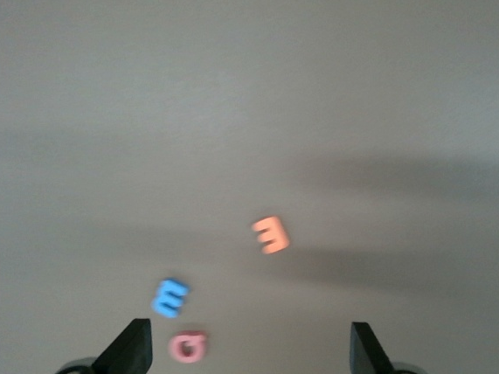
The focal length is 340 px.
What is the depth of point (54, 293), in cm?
35.0
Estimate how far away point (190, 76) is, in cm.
29.4
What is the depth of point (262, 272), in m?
0.325
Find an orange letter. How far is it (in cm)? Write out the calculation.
Pixel: (273, 234)
Edge pixels: (263, 218), (278, 250)
Size in the image = √((278 - 263)² + (250 - 218)²) = 35 px
Real size ≈ 3.2 cm
Distance = focal length · real size / size in the image = 340 · 3.2 / 35 = 31.1 cm
